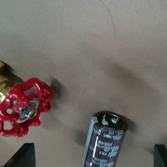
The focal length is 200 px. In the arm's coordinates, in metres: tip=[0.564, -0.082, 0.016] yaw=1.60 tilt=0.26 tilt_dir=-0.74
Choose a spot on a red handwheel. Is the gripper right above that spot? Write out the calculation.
Red handwheel: pixel (16, 105)
Where the gripper would land: (94, 154)
Offset right in the picture ~ -0.050 m
Offset up in the picture ~ 0.048 m
Picture right, in the arm's axes = (cos(yaw), sin(yaw)) = (cos(1.60), sin(1.60)) = (-0.029, 1.000)
Picture up, in the arm's axes = (-sin(yaw), cos(yaw)) = (-1.000, -0.029)
Move = offset right * picture right + offset up * picture up = -0.050 * (-0.029, 1.000) + 0.048 * (-1.000, -0.029) = (-0.047, -0.051) m
Target = tip + move = (0.564, -0.082) + (-0.047, -0.051) = (0.517, -0.133) m
Distance to move = sqrt((-0.047)**2 + (-0.051)**2) = 0.069 m
Lined up (within 0.02 m)? 0.069 >= 0.02, so no
